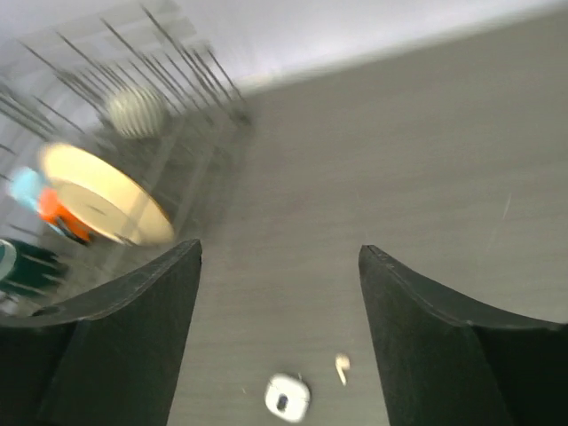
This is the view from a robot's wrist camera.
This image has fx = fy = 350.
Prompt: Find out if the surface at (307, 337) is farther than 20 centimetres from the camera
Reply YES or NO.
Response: YES

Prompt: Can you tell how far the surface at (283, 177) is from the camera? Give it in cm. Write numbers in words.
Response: fifty-seven centimetres

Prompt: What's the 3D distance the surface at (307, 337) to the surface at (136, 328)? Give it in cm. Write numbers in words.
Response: forty centimetres

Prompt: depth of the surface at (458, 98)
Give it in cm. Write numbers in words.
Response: fifty-two centimetres

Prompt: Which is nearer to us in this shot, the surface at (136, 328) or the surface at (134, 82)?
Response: the surface at (136, 328)

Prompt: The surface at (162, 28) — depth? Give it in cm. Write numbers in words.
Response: sixty centimetres

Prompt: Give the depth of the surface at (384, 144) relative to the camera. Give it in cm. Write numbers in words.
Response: fifty-three centimetres

